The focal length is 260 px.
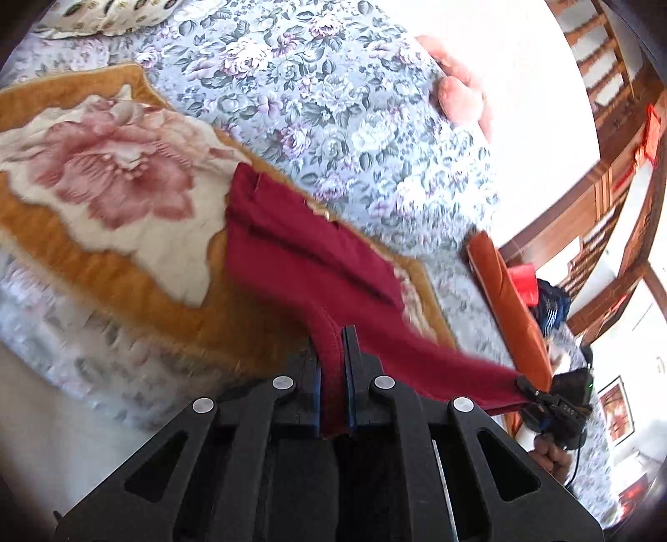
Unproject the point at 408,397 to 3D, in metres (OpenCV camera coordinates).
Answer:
(0.023, 0.036, 0.066)

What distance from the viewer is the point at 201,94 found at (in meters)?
0.422

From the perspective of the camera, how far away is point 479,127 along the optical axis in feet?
2.104

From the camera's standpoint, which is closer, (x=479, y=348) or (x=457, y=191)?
(x=479, y=348)

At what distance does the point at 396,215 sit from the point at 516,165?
26.33 inches

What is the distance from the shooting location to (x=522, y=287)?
3.224 feet

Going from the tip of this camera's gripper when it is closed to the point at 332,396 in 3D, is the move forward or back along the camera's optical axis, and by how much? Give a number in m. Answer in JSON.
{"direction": "back", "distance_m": 0.050}

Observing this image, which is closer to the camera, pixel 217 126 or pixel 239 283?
pixel 239 283

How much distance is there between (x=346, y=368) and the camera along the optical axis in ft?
0.281

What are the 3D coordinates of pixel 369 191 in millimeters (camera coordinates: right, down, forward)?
(106, -219, 667)

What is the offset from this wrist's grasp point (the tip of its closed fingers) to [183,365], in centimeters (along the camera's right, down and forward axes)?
(-13.0, 4.7, 6.0)

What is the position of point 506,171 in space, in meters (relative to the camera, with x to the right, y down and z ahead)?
(0.733, -0.423, 0.827)

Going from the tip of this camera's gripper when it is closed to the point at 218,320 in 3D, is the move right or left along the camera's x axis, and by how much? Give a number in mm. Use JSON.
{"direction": "left", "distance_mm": 114}

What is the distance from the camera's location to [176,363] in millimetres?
187

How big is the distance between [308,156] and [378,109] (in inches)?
9.28

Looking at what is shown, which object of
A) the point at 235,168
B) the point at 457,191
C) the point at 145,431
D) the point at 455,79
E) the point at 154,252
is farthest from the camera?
the point at 457,191

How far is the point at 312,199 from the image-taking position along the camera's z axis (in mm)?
629

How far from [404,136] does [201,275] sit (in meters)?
0.639

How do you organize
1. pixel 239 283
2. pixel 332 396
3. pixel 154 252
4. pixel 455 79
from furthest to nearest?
pixel 455 79
pixel 239 283
pixel 154 252
pixel 332 396

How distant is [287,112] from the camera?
0.508 meters

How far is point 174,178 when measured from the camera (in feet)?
0.963

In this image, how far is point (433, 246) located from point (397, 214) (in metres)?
0.185

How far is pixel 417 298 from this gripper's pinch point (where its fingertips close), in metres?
0.585

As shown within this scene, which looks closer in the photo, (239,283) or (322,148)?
(239,283)

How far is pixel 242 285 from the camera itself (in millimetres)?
288

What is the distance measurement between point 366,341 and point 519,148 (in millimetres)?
1081

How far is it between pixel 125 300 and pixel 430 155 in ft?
2.599
